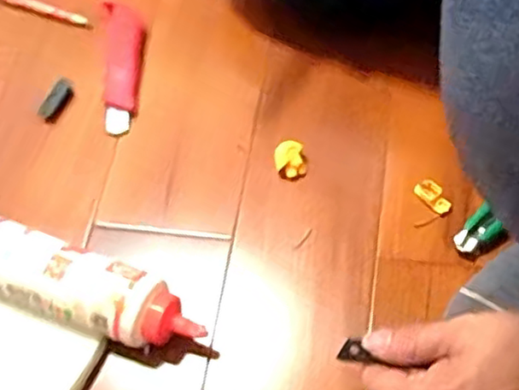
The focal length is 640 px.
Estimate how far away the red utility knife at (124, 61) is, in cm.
63.2
